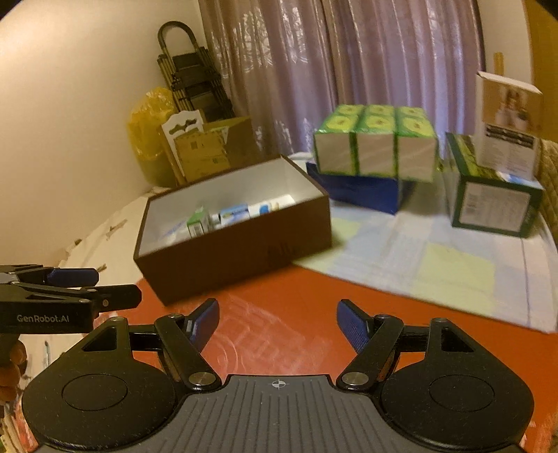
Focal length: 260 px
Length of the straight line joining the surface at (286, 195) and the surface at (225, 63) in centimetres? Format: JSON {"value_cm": 168}
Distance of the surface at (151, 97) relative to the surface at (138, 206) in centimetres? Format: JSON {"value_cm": 72}
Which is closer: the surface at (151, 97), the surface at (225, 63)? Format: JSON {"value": "surface at (151, 97)"}
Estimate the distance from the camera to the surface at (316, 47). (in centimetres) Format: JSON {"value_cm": 128}
